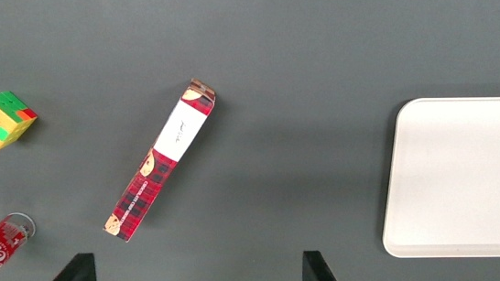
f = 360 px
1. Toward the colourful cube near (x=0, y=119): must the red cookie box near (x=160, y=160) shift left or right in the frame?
Left
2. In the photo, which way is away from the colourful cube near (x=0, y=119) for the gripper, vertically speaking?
Down
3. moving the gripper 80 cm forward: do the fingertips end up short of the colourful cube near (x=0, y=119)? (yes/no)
No
